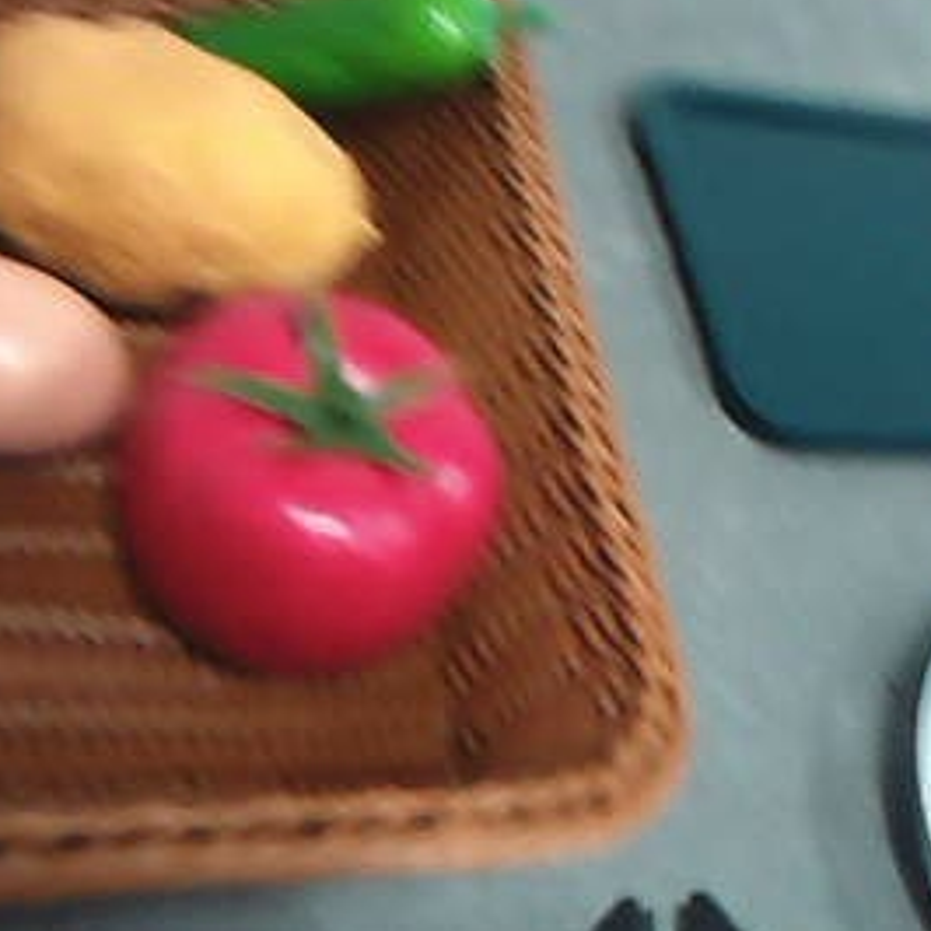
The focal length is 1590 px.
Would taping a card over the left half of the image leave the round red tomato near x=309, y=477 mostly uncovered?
no
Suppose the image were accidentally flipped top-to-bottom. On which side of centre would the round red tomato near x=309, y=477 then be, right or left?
left
